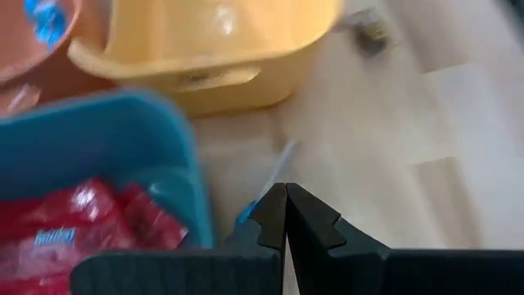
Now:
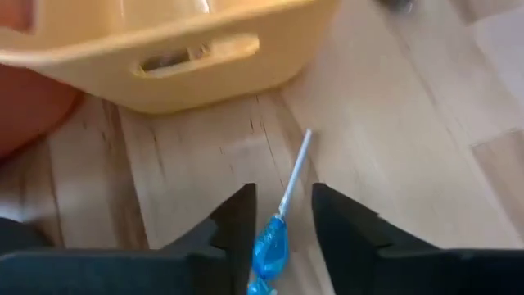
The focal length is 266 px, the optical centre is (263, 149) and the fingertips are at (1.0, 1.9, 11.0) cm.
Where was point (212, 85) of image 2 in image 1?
[225, 100]
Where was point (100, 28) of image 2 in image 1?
[145, 52]
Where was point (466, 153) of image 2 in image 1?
[409, 169]
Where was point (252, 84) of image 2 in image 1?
[252, 101]
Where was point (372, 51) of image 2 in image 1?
[347, 84]
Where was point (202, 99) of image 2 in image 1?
[216, 109]
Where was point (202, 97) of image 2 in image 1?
[216, 108]
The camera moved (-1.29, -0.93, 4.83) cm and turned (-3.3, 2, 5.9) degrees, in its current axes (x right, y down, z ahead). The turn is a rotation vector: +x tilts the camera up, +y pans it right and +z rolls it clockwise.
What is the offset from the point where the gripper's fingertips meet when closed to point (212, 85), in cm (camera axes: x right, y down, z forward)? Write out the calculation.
Match in image 1: (225, 100)
Lens distortion: small
Corrected for the turn = (225, 100) rotated by (3.3, -2, -5.9) degrees = (209, 88)
Disparity in x = 209 - 212 = -3 px, too small to triangulate
Depth ~ 12.4 cm
Right of the camera = (x - centre x) * depth / focal length = (212 - 263) * 12.4 / 266 = -2.4 cm
Down from the camera = (y - centre y) * depth / focal length = (85 - 149) * 12.4 / 266 = -3.0 cm
Offset = (right, down, depth) - fingertips = (-2.4, -3.0, 12.4) - (1.0, 1.9, 11.0) = (-3.4, -4.9, 1.4) cm
Between the fingers? no
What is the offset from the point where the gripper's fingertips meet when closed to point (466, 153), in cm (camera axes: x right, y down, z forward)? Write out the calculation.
Match in image 1: (409, 169)
Lens distortion: small
Corrected for the turn = (409, 169) rotated by (3.3, -2, -5.9) degrees = (397, 139)
Disparity in x = 397 - 466 = -69 px
Pixels from centre = 397 - 263 = 134 px
Depth = (focal length * move right - pixels from centre * move ahead) / disparity = (266 * (-1.29) - 134 * 4.83) / (-69) = (-343.14 - 647.22) / (-69) = -990.36 / (-69) = 14.4 cm
Right of the camera = (x - centre x) * depth / focal length = (466 - 263) * 14.4 / 266 = 11.0 cm
Down from the camera = (y - centre y) * depth / focal length = (153 - 149) * 14.4 / 266 = 0.2 cm
Offset = (right, down, depth) - fingertips = (11.0, 0.2, 14.4) - (1.0, 1.9, 11.0) = (10.0, -1.7, 3.4) cm
Between the fingers? no
